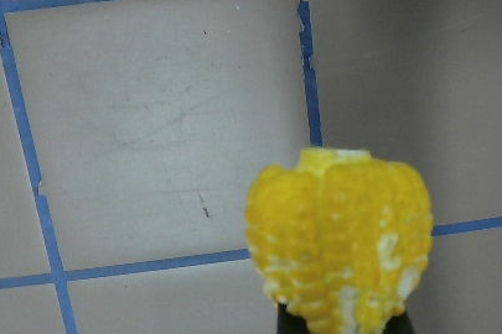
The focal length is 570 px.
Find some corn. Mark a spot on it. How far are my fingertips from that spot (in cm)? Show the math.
Where the fingertips would meet: at (337, 327), depth ≈ 16.0 cm
Corn: at (341, 224), depth ≈ 13.9 cm
Ahead = object depth − fingertip depth = 13.9 − 16.0 = -2.1 cm
Right of the fingertips ≈ -0.1 cm
Down from the fingertips ≈ -3.3 cm
Straight-line distance = √(ahead² + right² + down²) = √((-2.1)² + (-0.1)² + (-3.3)²) = 3.9 cm
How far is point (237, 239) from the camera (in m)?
0.51
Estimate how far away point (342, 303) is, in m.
0.14
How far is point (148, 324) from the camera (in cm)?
52.7
